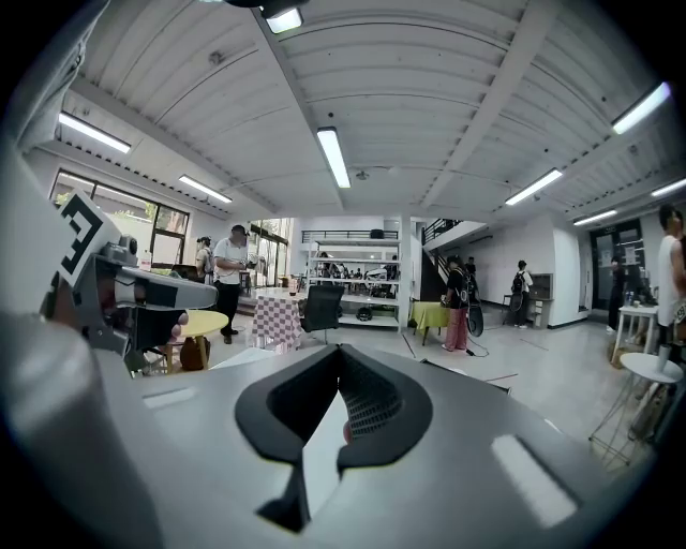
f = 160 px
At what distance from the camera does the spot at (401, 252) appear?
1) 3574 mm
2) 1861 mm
1)
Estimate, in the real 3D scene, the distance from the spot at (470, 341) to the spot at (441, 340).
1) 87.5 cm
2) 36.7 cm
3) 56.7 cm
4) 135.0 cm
3)
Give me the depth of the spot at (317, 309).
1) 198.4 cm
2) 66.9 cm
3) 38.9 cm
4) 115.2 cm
1)
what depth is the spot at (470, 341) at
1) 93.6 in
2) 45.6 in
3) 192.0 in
1)
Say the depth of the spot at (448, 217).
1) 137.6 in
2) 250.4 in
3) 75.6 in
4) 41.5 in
1)
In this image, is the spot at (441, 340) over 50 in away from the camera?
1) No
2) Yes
2)
